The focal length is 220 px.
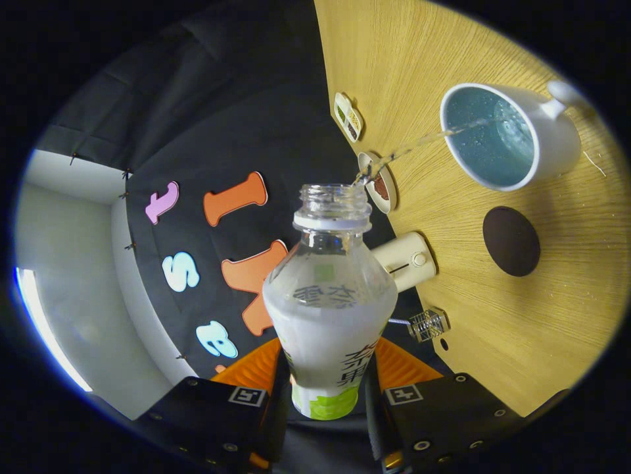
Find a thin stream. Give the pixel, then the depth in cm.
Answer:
(420,141), 30.3 cm

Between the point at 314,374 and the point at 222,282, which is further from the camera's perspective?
the point at 222,282

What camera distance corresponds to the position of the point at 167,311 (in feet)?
2.98

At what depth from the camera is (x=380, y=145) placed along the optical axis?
1.480ft

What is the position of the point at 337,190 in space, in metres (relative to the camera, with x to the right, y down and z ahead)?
(0.008, -0.021, 0.081)

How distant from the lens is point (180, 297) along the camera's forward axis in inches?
34.70

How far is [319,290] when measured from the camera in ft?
0.26

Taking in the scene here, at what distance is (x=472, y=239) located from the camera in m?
0.28

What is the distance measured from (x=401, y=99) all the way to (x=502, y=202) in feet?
0.82

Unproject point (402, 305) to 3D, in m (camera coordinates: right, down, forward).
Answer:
(0.303, 0.274, 0.675)

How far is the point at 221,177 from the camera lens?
2.784ft

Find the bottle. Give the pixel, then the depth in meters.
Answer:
[328,309], 0.073 meters

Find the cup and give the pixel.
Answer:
(509, 135)

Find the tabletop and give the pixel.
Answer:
[532, 329]

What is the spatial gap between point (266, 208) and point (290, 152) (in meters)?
0.27

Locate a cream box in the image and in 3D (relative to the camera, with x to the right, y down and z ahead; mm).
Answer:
[405, 261], at (193, 58, 430)

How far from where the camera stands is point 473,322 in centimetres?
32.3

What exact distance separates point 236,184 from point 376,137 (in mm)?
603

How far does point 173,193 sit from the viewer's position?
35.72 inches

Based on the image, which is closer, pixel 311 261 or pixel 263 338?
pixel 311 261

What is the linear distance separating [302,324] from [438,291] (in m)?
0.51

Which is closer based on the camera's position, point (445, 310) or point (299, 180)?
point (445, 310)

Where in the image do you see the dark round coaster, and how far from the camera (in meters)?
(511, 241), 0.194 meters
